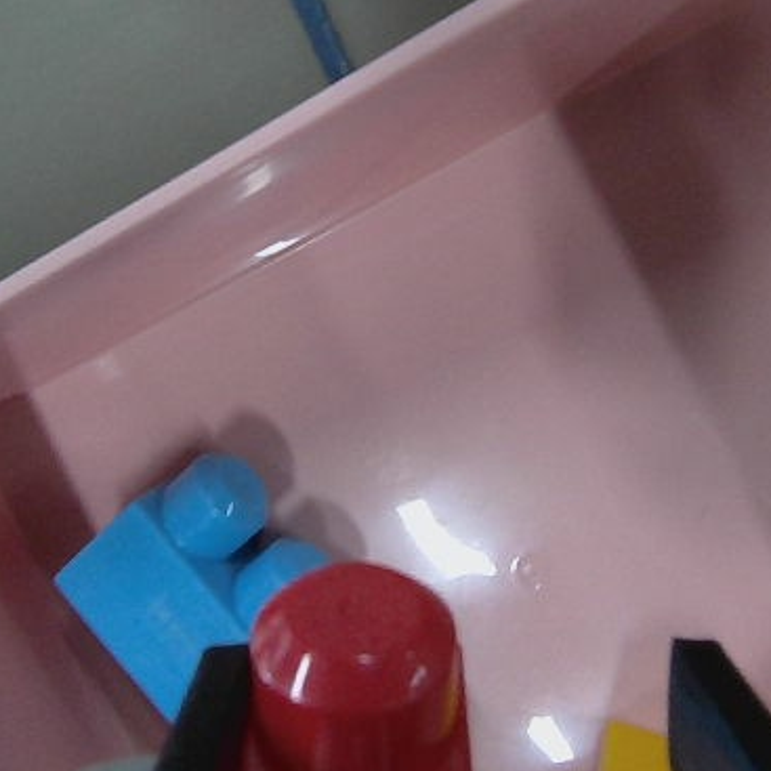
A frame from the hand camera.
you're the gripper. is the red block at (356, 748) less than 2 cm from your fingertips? Nope.
